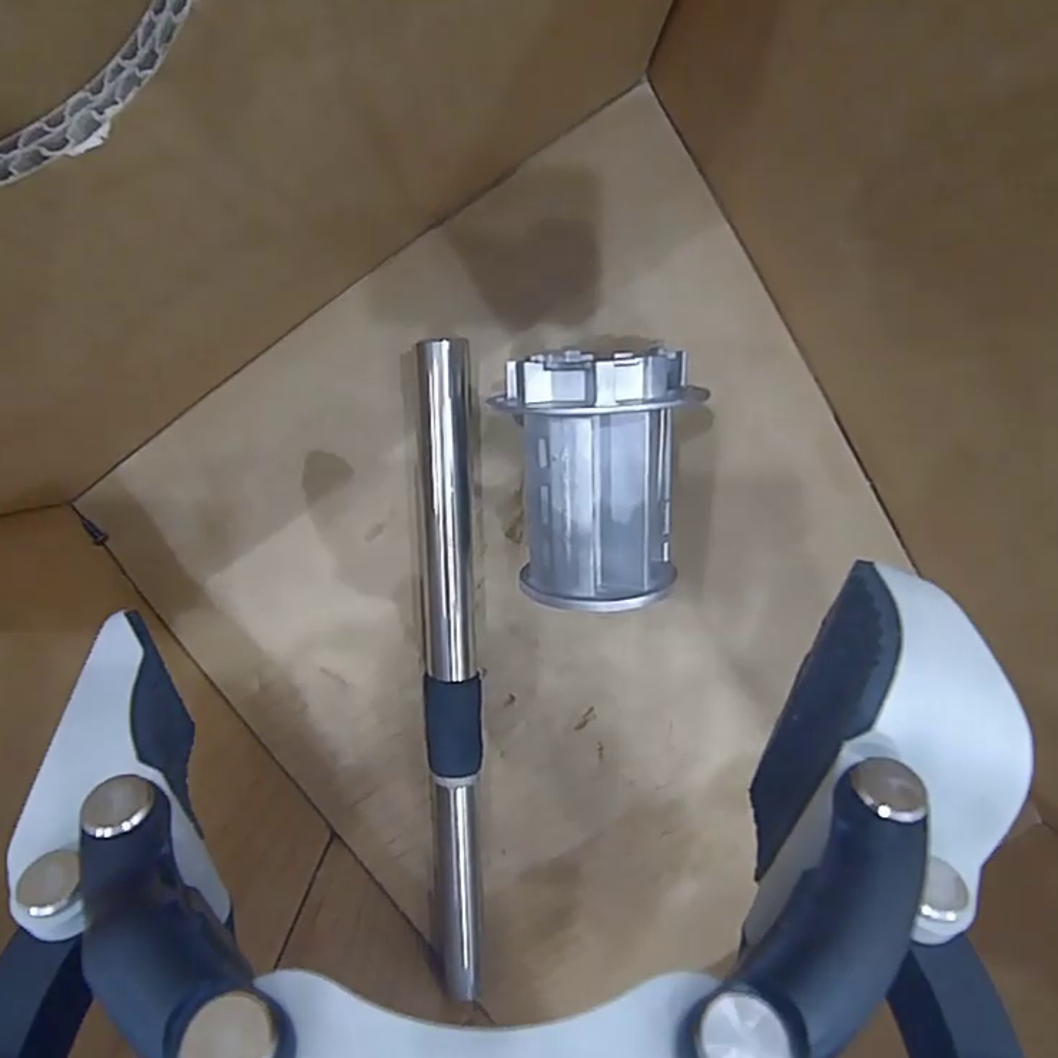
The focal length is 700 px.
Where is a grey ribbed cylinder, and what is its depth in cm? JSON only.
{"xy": [600, 498], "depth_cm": 17.8}
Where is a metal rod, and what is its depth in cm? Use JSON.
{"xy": [444, 533], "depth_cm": 21.0}
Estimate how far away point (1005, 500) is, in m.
0.162
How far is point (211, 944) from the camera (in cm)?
7.1
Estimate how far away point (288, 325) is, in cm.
20.5
